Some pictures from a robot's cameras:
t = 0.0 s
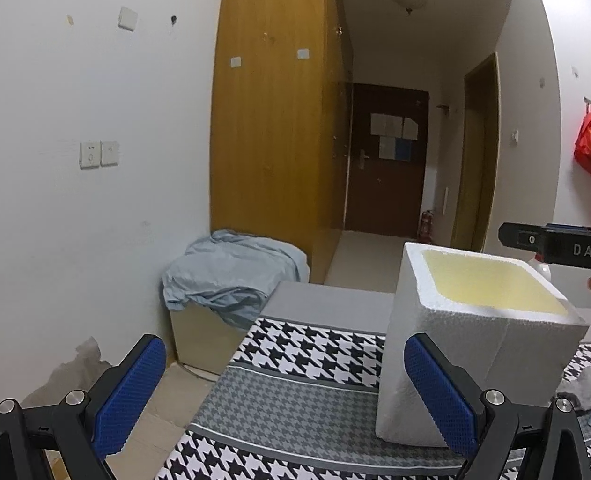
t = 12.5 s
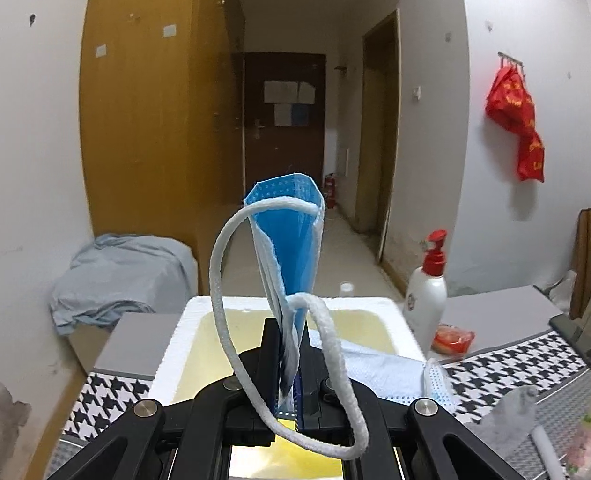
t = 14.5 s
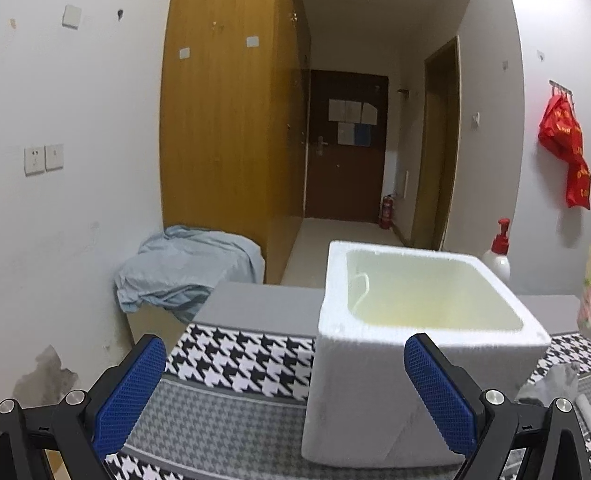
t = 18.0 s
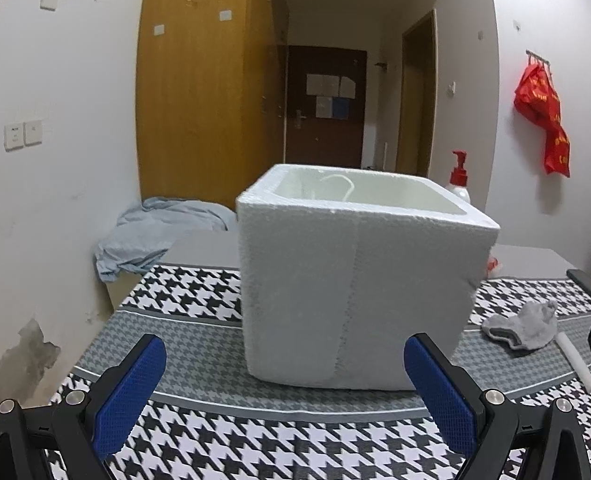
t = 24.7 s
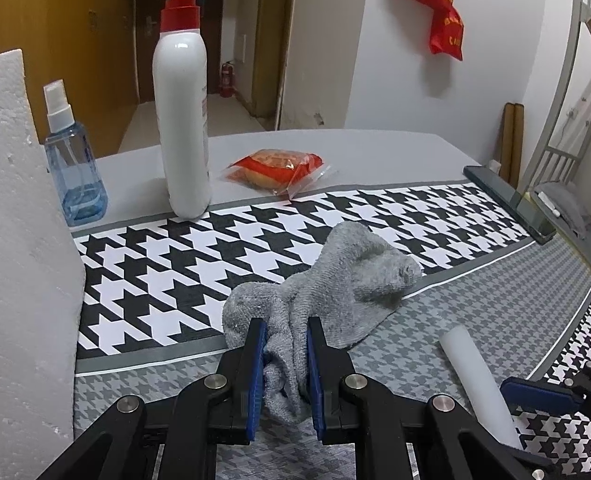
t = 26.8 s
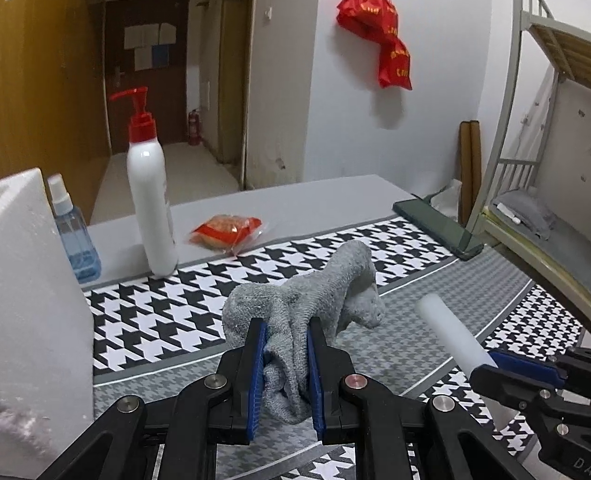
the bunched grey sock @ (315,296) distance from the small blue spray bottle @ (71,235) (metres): 0.284
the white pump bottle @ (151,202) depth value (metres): 0.252
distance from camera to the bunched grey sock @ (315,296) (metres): 0.132
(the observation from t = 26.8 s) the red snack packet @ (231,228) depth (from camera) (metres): 0.349
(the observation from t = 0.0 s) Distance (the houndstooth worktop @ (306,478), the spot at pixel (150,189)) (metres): 1.138
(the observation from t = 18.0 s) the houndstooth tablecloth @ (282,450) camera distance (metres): 0.173
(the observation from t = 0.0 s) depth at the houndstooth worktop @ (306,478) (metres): 0.193
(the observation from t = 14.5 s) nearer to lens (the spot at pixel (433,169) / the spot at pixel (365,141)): spot at pixel (433,169)
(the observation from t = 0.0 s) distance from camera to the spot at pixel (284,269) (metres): 1.305
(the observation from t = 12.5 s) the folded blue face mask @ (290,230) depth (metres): 0.082
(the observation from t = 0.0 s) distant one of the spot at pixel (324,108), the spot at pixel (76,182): spot at pixel (324,108)
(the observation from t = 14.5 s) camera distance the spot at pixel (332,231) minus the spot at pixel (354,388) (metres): 3.352
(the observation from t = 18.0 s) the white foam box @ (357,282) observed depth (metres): 0.183
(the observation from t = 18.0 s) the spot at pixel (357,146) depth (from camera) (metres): 3.727
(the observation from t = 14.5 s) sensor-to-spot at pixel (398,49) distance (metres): 3.144
